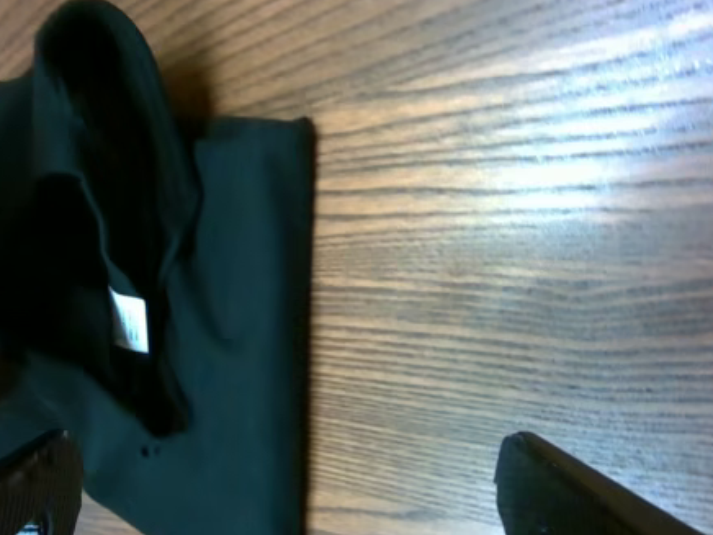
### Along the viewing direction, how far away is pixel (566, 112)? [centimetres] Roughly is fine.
17

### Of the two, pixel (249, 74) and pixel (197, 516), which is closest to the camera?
pixel (249, 74)

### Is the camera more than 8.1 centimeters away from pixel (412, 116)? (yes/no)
Yes

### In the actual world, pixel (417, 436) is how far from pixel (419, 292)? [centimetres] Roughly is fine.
6

